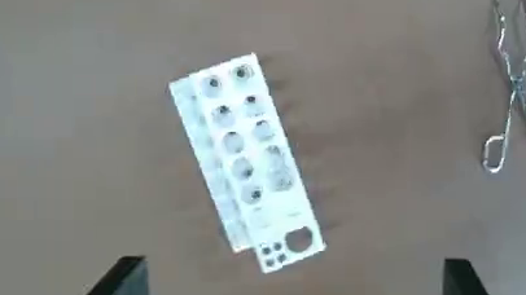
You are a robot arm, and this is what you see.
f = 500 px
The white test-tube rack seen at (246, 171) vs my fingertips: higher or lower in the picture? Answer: Higher
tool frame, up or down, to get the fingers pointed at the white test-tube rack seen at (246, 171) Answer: down
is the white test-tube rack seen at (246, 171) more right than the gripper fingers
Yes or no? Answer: No
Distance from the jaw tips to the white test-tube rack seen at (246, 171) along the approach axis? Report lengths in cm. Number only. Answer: 35.4
